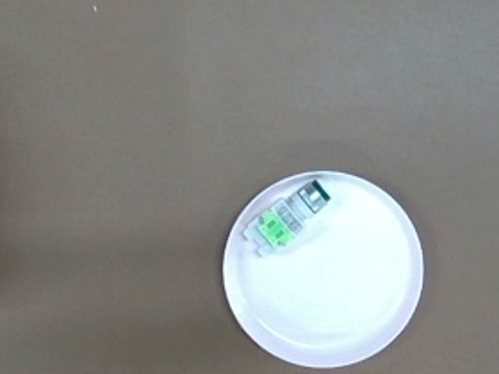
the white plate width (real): 185 mm
